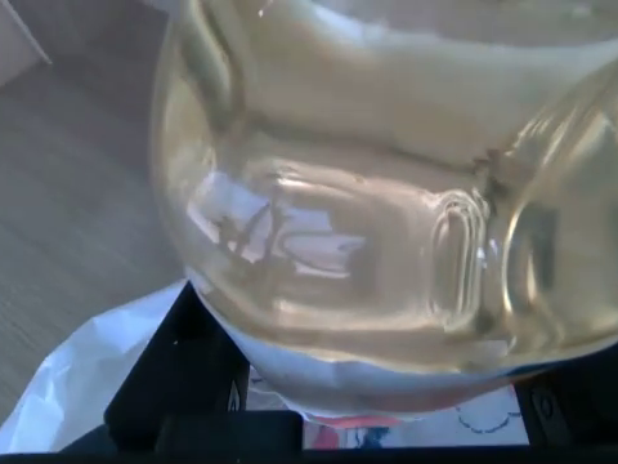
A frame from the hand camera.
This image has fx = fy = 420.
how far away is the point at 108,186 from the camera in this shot 0.423 m
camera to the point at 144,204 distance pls 0.407 m
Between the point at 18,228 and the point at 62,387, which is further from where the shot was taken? the point at 18,228
